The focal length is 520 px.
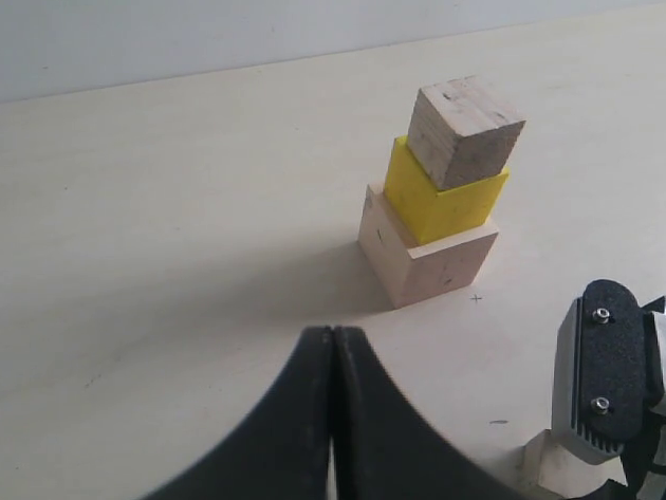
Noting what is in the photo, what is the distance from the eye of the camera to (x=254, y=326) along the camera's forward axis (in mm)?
431

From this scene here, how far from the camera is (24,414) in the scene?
378 mm

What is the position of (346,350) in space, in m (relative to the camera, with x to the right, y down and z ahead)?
(0.003, 0.020, 0.103)

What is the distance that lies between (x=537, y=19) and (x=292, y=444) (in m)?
0.819

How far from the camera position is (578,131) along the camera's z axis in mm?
609

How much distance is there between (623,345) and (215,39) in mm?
525

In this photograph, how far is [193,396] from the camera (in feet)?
1.293

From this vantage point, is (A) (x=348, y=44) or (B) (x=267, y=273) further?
(A) (x=348, y=44)

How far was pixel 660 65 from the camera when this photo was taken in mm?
704

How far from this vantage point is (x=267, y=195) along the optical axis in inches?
20.31

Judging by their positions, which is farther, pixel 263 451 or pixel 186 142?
pixel 186 142

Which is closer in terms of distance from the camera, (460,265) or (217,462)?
(217,462)

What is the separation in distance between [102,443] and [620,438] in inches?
12.65

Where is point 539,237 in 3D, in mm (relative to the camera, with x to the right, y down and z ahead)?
(201, -13, 510)

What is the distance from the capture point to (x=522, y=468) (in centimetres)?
37.7

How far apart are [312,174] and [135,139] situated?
0.191 m

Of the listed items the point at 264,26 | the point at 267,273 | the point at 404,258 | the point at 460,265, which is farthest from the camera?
the point at 264,26

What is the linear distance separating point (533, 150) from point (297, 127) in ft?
0.873

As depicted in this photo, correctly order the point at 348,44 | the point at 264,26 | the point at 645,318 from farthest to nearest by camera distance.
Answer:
1. the point at 348,44
2. the point at 264,26
3. the point at 645,318

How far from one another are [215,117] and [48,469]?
37.2 cm

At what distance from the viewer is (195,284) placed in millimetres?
450

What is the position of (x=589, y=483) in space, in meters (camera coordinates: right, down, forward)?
(0.164, 0.149, 0.343)

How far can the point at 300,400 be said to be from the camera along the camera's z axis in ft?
0.279
